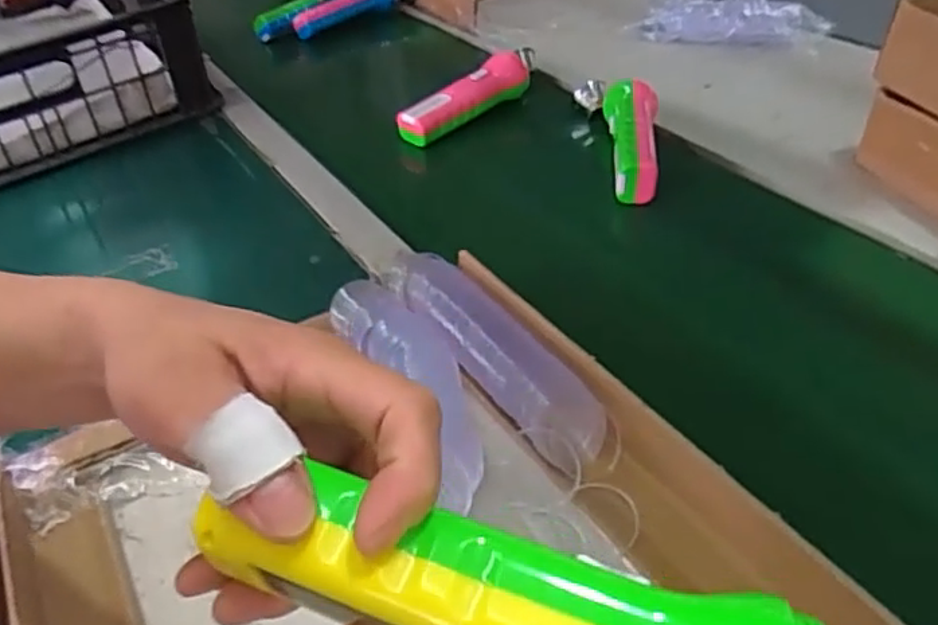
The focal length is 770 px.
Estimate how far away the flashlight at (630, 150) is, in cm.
73.0
